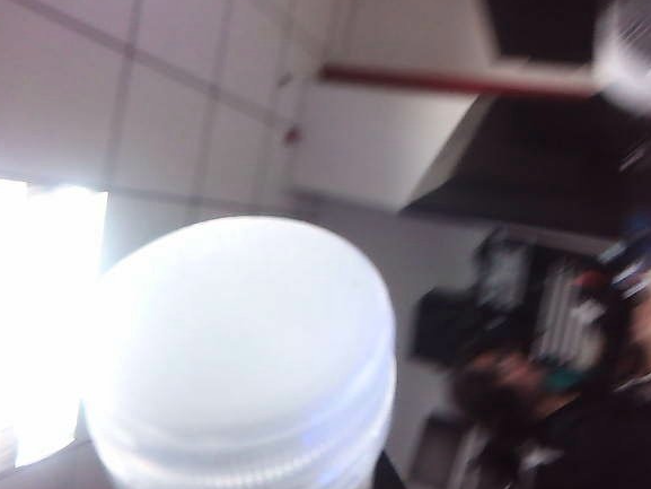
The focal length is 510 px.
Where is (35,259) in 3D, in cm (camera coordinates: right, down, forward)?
(-74.6, 3.8, 131.6)

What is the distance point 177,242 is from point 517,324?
3.407m

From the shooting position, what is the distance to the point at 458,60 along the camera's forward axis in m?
2.085

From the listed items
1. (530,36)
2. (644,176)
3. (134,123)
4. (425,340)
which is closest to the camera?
(644,176)

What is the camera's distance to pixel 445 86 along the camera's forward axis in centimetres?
196.4

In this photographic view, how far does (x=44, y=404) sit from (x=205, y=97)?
1.041 metres

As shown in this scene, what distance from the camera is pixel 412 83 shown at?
2.017m

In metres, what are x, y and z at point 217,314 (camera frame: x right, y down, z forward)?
(-0.014, 0.009, 0.068)

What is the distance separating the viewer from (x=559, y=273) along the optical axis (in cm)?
312.8

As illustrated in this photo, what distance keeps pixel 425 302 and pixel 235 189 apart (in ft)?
6.336

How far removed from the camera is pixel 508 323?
324.4cm

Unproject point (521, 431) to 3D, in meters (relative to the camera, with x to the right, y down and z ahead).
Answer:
(0.547, 0.523, 1.446)

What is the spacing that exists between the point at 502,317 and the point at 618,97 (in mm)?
2689

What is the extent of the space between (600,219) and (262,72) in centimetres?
132.1

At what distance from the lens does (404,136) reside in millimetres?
1950

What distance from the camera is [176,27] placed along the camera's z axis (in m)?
1.481

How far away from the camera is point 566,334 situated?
3.067 metres

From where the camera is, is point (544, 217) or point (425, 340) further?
point (425, 340)

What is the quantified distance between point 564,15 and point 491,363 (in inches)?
36.79

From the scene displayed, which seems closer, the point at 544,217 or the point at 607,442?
the point at 544,217

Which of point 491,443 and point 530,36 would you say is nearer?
point 530,36

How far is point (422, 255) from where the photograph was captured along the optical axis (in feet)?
11.908

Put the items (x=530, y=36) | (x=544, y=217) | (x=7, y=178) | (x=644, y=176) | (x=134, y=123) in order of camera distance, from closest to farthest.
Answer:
1. (x=544, y=217)
2. (x=644, y=176)
3. (x=7, y=178)
4. (x=530, y=36)
5. (x=134, y=123)
